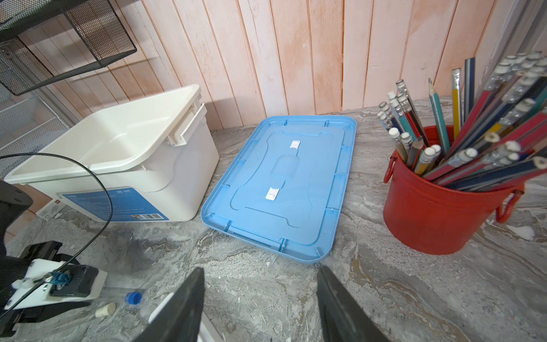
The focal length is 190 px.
**Question:** In a y-up frame laid over the photo, is the y component of the offset vector from the blue lid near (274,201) toward the blue cap near (134,297) negative or positive?
[1] negative
[2] positive
**Answer:** 1

**Question:** If x-coordinates increased from the right edge toward the left edge, would the blue cap near (134,297) have a higher x-coordinate than the blue lid?
[1] yes
[2] no
**Answer:** 1

**Question:** Rotate the picture 270 degrees clockwise. Does the blue cap near (134,297) end up above or below the blue lid?
[1] above
[2] below
**Answer:** 2

